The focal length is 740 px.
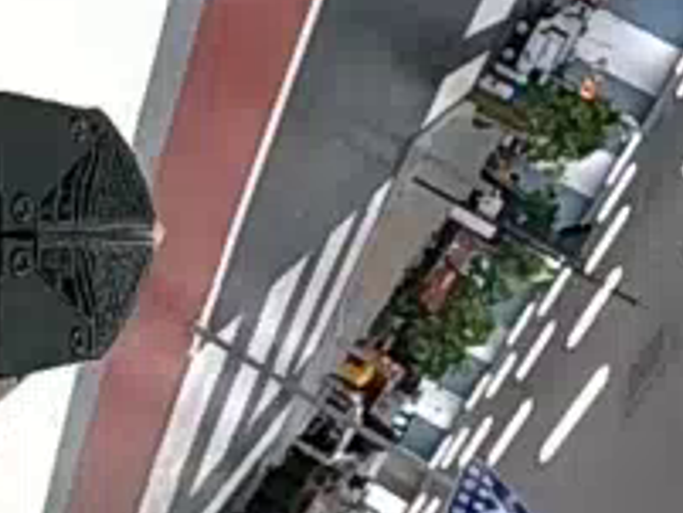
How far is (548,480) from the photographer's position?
684.6cm

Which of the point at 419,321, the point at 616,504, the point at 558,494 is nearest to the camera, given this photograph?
the point at 616,504

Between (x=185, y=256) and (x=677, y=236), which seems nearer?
(x=185, y=256)

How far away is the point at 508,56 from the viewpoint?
907.2 cm

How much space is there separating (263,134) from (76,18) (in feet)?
9.42

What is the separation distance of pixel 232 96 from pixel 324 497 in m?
8.07

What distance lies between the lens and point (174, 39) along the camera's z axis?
223.4cm

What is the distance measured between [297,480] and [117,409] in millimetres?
6417

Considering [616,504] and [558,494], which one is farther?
[558,494]

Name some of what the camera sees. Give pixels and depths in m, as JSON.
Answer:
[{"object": "blue sign", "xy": [497, 504], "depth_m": 3.481}]

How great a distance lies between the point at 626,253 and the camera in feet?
29.31

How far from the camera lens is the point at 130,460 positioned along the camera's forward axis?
4171 millimetres

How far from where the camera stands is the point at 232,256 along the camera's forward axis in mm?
3876

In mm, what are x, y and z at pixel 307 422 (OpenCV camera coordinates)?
(-412, 2128, 9568)

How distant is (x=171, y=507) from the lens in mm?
5619

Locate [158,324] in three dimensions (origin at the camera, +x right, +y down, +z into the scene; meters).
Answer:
(-0.826, 0.307, 3.437)

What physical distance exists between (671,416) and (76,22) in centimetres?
497.6

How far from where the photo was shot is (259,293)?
15.443ft
